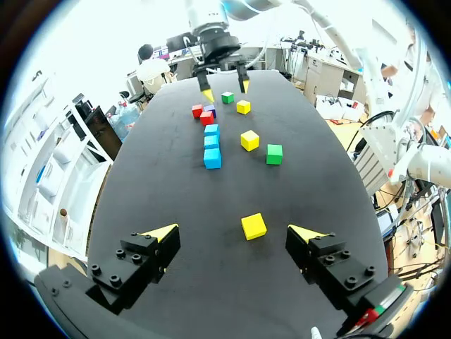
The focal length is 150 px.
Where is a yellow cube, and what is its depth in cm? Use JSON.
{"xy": [254, 227], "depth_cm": 20.4}
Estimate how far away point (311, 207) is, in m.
0.239
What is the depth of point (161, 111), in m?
0.498
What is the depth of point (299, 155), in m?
0.312
